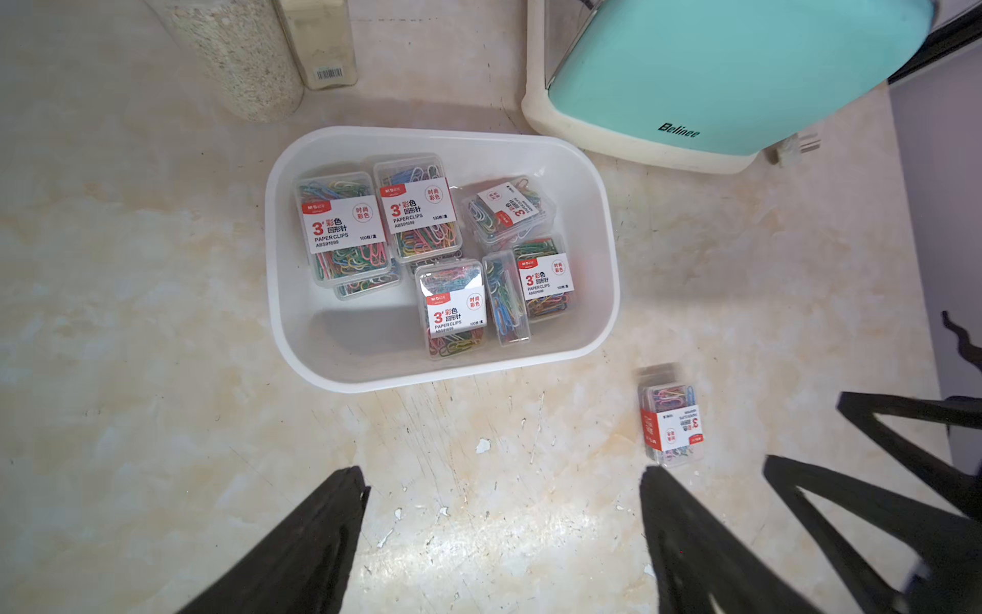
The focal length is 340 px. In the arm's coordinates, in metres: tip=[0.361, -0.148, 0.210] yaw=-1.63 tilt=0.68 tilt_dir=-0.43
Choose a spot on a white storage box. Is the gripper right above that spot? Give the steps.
White storage box: pixel (353, 346)
Spot straight below the gripper: (427, 399)
Error right in the picture ≈ -0.060 m
Error up in the picture ≈ 0.042 m
Picture right, in the arm's axes = (cos(yaw), sin(yaw)) = (cos(-1.63), sin(-1.63)) = (-0.059, -0.998)
Picture up, in the arm's axes = (-sin(yaw), cos(yaw)) = (0.998, -0.059)
Move = error right · picture right + error up · picture up = -0.060 · (-0.059, -0.998) + 0.042 · (0.998, -0.059) = (0.045, 0.057) m
Target = tip + move = (0.361, -0.148) + (0.045, 0.057) = (0.406, -0.091) m
Distance to move = √(0.045² + 0.057²) = 0.073 m
Lined up (within 0.02 m)? 0.073 ≥ 0.02, so no
